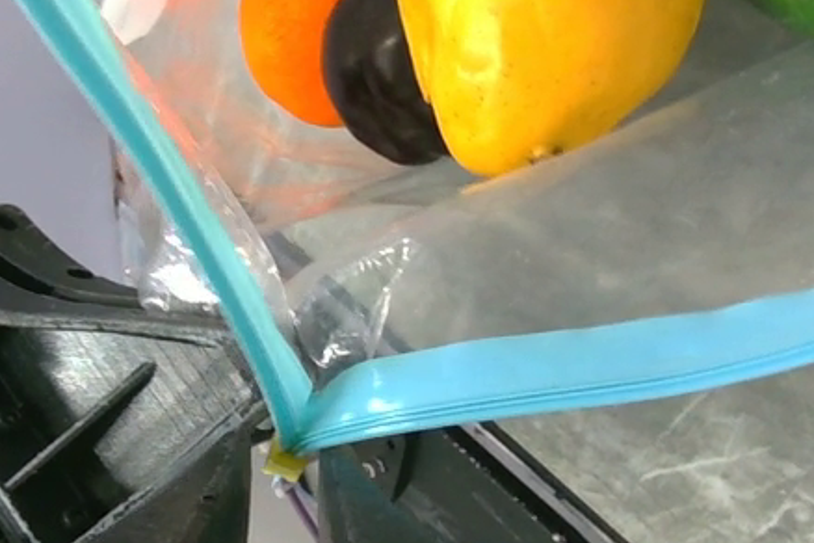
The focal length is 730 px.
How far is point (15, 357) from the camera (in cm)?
18.0
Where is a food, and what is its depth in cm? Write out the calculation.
Position in the image: (547, 26)
Endpoints: (409, 45), (686, 45)
Apparent size = 686 − 409 = 277 px
Real size ≈ 6.6 cm
Depth = focal length × real size ÷ apparent size = 730 × 6.6 ÷ 277 = 17.4 cm
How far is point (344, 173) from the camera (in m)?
0.372
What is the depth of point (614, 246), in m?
0.254
